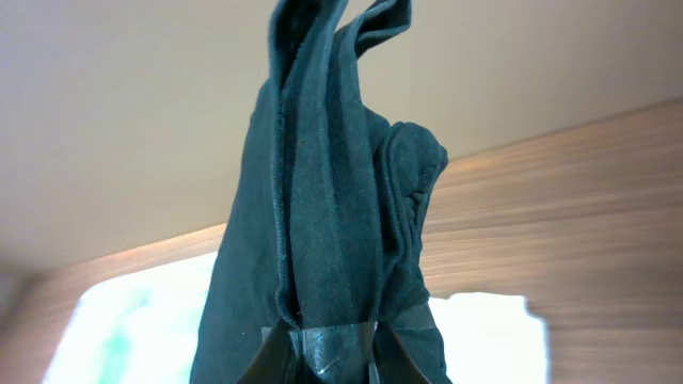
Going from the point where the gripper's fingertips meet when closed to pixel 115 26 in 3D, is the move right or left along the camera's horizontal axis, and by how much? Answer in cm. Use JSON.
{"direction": "left", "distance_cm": 22.8}

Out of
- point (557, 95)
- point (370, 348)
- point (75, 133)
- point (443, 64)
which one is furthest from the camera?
point (75, 133)

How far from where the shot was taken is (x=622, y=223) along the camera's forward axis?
364 millimetres

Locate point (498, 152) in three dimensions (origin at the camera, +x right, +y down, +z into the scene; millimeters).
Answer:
(223, -54, 480)

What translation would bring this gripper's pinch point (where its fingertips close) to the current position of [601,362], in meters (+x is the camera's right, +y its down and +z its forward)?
(0.238, 0.120, 0.215)

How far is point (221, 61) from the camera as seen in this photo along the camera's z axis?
382 mm

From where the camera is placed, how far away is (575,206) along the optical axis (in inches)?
15.53

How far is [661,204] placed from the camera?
1.177 ft

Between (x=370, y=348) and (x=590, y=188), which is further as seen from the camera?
(x=590, y=188)

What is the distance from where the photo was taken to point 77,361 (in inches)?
17.31

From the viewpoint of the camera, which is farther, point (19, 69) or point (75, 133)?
point (75, 133)

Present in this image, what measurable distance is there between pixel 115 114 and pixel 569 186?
574 millimetres

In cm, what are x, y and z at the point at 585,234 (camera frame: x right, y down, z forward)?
(26.9, 4.7, 37.4)

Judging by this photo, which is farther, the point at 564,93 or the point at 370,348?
the point at 564,93

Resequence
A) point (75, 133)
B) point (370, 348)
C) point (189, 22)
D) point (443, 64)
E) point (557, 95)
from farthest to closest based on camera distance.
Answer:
point (75, 133) → point (557, 95) → point (443, 64) → point (189, 22) → point (370, 348)

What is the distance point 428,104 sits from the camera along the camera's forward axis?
43.0 cm

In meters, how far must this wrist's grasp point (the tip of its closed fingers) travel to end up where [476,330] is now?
0.33

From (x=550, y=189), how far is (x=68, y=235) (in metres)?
0.88

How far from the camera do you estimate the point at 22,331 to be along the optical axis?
762mm

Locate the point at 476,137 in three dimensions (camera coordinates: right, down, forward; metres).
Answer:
(0.190, -0.074, 0.475)

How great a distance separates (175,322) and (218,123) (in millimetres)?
267

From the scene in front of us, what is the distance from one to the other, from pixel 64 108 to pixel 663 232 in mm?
699

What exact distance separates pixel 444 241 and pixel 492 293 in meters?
0.09

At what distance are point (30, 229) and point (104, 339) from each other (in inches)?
16.11

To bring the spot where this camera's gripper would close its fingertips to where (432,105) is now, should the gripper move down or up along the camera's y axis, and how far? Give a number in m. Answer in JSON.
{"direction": "up", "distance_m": 0.142}

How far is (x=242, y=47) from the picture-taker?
0.37m

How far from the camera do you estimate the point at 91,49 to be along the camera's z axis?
372 mm
